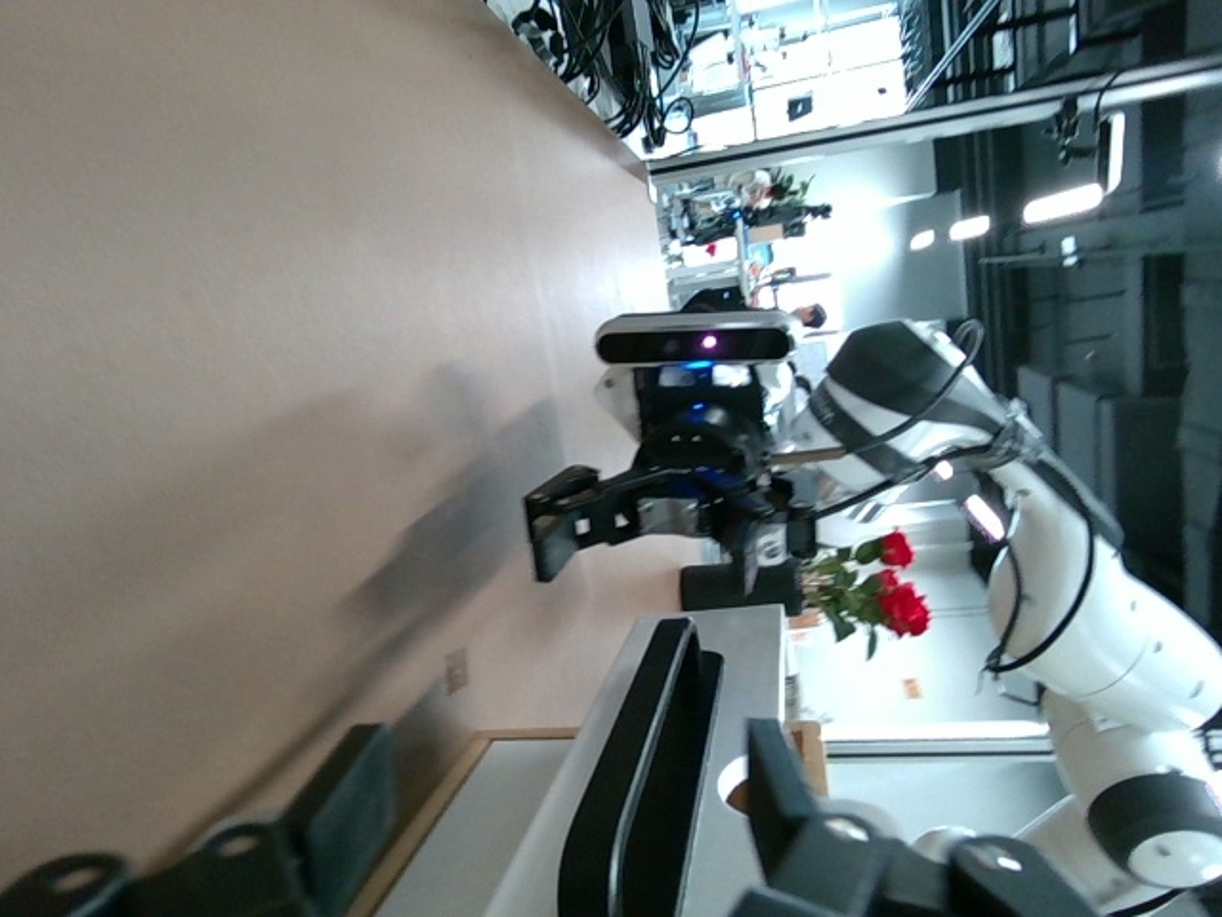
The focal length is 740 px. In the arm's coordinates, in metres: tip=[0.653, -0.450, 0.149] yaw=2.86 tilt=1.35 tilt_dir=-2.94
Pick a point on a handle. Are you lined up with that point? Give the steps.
Handle: pixel (640, 784)
Going straight down, the gripper lands at: (35, 758)
Gap right in the picture ≈ 0.060 m
Gap up in the picture ≈ -0.009 m
Picture right, in the arm's axes = (cos(yaw), sin(yaw)) = (cos(2.86), sin(2.86)) = (-0.961, 0.278)
Picture up, in the arm's axes = (-sin(yaw), cos(yaw)) = (-0.278, -0.961)
Move = gap right × picture right + gap up × picture up = 0.060 × (-0.961, 0.278) + (-0.009) × (-0.278, -0.961) = (-0.055, 0.025) m
Target = tip + move = (0.653, -0.450) + (-0.055, 0.025) = (0.598, -0.425) m
Length of the move = √((-0.055)² + 0.025²) = 0.060 m
Lined up (within 0.02 m)? 0.060 ≥ 0.02, so no
